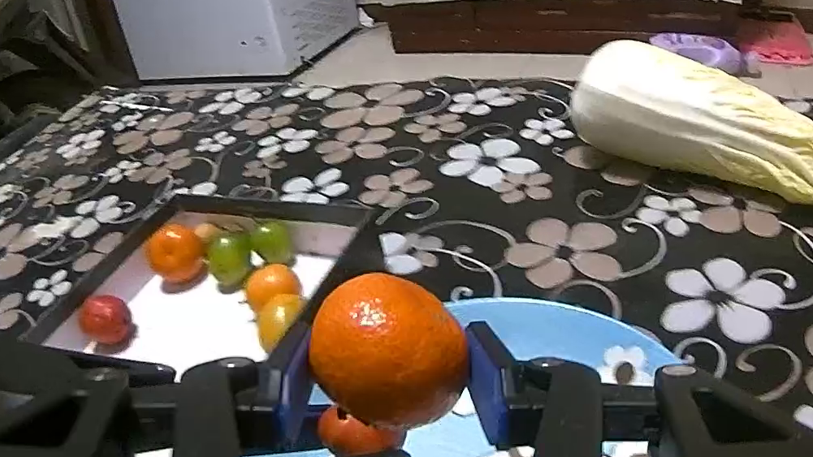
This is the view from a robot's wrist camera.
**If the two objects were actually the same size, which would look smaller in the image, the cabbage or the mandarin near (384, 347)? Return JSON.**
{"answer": "the cabbage"}

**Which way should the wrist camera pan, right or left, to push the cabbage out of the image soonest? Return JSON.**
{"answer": "left"}

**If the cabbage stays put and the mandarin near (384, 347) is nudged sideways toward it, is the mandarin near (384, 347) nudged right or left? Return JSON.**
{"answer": "right"}

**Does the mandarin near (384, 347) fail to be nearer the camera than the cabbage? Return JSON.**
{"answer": "no"}

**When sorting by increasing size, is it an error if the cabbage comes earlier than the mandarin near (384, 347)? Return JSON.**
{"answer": "yes"}

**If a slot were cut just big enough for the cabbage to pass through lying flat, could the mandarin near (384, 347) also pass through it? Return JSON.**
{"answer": "yes"}

